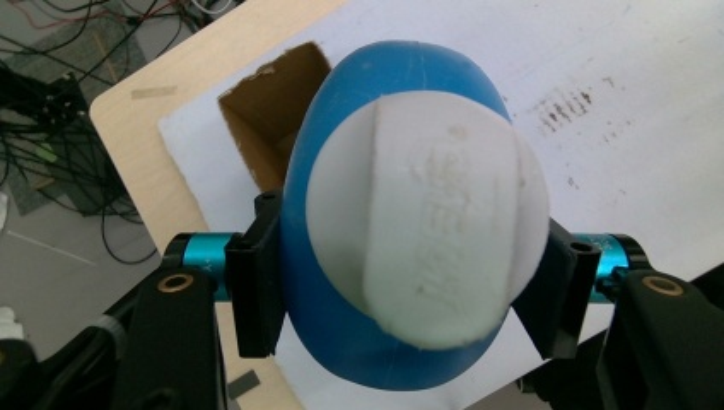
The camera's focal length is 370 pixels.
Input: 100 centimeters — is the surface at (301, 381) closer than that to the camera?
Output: Yes.
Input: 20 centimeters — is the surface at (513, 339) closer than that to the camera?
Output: No.
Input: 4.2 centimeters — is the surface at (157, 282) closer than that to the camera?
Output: No.
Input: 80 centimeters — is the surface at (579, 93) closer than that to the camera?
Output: Yes.
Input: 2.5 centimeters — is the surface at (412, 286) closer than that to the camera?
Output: No.
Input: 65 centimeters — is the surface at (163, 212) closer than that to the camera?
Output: Yes.
